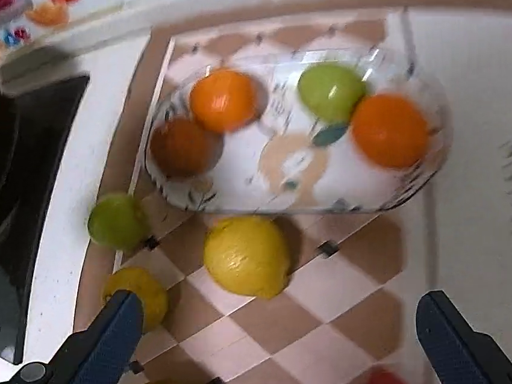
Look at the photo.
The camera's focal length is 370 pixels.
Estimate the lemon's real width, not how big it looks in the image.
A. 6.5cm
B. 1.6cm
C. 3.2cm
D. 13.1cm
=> A
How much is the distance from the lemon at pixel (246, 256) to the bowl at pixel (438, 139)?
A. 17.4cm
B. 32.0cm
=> A
